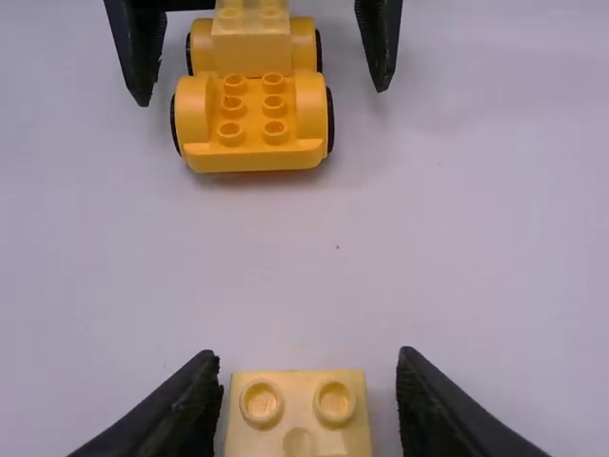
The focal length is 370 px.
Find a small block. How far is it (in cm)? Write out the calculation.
Location: (297, 410)
Edge pixels: (228, 413), (367, 413)
Size in pixels = 367 - 228 = 139 px
Physical size: about 3.1 cm
Distance from the camera = focal length * physical size / size in pixels = 370 * 3.1 / 139 = 8.3 cm
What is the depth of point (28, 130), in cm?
17.0
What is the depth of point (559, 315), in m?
0.12
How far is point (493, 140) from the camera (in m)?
0.17
